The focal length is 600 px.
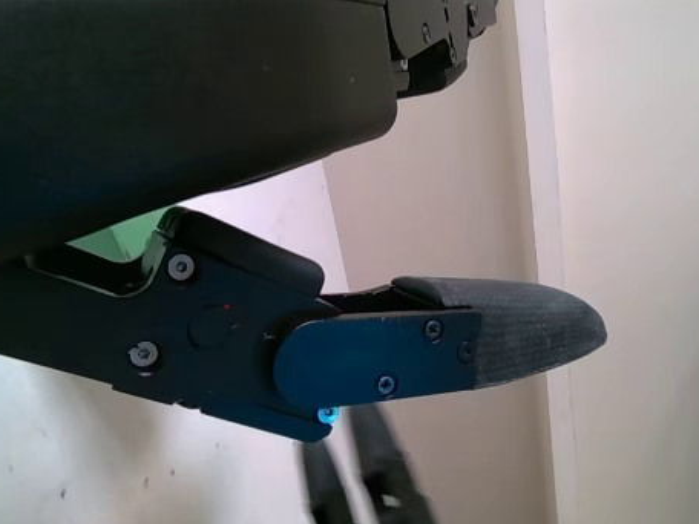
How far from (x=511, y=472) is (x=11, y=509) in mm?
674

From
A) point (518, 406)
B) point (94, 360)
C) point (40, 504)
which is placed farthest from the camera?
point (518, 406)

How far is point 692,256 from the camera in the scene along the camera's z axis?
65.4 centimetres

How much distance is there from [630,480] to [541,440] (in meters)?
0.16

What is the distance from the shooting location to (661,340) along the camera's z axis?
69.4cm

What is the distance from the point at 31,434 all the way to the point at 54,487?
2.2 cm

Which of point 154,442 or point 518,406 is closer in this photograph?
point 154,442

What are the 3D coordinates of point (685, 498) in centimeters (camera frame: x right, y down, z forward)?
(43.5, 30.6, 77.3)

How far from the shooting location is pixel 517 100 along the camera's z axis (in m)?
0.57

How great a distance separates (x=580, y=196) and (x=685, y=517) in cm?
47.2

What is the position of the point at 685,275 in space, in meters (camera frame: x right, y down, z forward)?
(0.371, 0.014, 0.662)

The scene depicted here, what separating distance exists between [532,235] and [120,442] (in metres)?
0.46

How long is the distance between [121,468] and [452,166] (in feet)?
1.52

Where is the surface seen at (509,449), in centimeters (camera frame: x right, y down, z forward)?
(19.8, 23.2, 74.4)

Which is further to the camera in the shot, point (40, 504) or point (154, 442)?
point (154, 442)

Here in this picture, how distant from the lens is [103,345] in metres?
0.08

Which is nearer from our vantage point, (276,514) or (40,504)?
(40,504)

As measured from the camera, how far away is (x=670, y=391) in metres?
0.72

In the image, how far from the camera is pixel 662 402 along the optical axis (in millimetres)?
723

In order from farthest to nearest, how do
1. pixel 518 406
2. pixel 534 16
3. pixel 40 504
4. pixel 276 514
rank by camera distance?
pixel 518 406 > pixel 534 16 > pixel 276 514 > pixel 40 504

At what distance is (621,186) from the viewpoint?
2.073ft

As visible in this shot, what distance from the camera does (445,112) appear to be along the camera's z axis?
60.0 centimetres

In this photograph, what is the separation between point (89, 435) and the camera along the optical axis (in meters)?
0.23
